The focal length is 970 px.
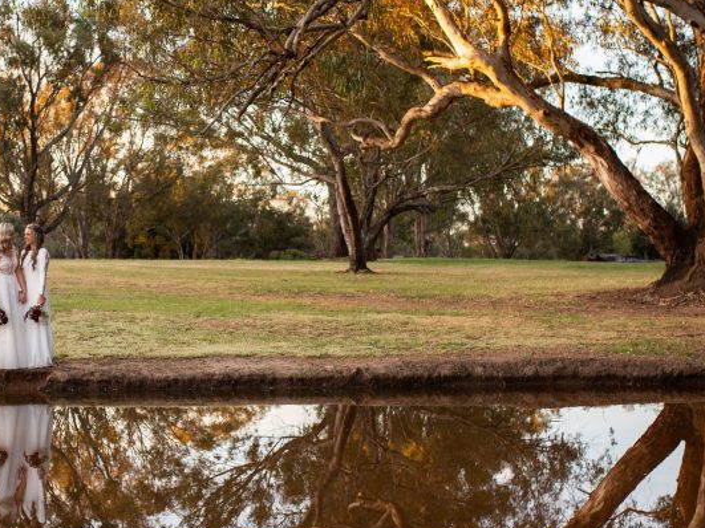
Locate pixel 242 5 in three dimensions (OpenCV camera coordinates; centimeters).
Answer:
(-166, -390, 1446)

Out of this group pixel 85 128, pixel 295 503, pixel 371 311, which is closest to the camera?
pixel 295 503

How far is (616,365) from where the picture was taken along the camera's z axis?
1095 cm

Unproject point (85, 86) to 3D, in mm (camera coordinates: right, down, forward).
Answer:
(-11619, -7720, 41499)

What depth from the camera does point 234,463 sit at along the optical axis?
7.12 metres

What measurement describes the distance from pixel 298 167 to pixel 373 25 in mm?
16990

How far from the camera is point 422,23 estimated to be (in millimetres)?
19734

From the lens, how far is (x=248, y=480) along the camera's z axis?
6.67 m

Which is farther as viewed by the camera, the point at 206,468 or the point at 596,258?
the point at 596,258

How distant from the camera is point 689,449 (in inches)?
298

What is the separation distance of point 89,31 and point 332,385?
3195 cm

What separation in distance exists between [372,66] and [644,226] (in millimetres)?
8124

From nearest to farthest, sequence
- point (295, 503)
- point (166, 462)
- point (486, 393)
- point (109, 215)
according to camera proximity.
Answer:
point (295, 503), point (166, 462), point (486, 393), point (109, 215)

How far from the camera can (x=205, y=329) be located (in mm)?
14481

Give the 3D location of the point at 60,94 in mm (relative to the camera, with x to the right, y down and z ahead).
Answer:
(-12934, -7498, 42156)

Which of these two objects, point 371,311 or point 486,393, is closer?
point 486,393

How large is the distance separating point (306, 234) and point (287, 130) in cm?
3081

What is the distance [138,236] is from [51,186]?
34.8 ft

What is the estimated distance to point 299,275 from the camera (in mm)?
28623

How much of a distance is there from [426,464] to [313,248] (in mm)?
63134

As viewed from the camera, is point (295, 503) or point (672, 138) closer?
point (295, 503)

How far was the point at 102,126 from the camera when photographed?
43.0 metres

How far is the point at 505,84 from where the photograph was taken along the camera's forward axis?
59.5 feet
